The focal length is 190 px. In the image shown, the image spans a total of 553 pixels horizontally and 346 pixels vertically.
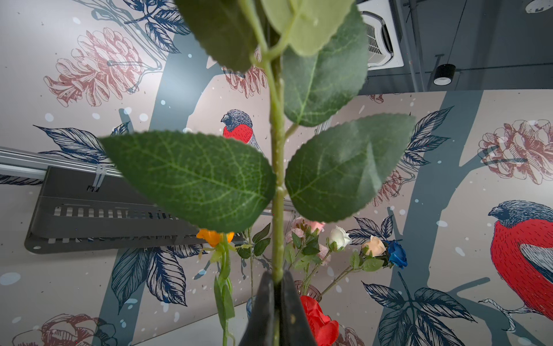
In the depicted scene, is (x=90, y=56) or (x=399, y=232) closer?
(x=90, y=56)

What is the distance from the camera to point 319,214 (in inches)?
3.05

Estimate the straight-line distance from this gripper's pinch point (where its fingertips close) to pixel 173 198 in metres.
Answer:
0.06

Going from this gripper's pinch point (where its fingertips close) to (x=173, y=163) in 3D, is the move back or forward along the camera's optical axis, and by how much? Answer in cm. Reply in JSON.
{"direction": "back", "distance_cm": 3.2}

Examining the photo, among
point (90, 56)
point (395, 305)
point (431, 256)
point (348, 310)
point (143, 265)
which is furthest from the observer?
point (348, 310)

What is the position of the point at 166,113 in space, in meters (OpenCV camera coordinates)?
(-0.272, -0.129, 0.484)

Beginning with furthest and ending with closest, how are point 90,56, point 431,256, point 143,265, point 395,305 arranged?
point 395,305, point 431,256, point 143,265, point 90,56

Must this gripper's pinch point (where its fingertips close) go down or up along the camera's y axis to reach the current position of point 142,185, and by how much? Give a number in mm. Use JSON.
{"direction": "up", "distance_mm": 46}

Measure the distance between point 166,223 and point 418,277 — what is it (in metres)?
0.73

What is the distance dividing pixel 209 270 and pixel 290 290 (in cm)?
70.2

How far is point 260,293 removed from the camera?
7.8 cm

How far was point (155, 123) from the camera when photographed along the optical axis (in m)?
0.47

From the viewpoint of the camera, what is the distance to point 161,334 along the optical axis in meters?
0.58

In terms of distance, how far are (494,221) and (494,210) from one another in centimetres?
2.7

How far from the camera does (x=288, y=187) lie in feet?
0.27

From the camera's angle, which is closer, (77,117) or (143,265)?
(77,117)

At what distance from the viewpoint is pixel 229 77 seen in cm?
58.6

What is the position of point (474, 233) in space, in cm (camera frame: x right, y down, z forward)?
(55.7, 17.0, 54.2)

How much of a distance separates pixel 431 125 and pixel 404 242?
0.38 meters

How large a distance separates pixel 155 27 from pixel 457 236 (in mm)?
941

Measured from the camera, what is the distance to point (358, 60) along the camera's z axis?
7.4 centimetres

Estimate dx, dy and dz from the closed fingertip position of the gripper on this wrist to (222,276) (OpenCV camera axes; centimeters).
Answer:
(-6.1, 6.7, 13.3)

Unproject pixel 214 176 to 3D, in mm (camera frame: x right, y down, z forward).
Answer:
(-21, 3, 67)

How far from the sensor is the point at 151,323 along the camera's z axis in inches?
21.95

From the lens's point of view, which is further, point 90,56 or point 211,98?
point 211,98

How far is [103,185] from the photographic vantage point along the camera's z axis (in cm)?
37.9

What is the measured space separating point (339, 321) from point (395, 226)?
1.314ft
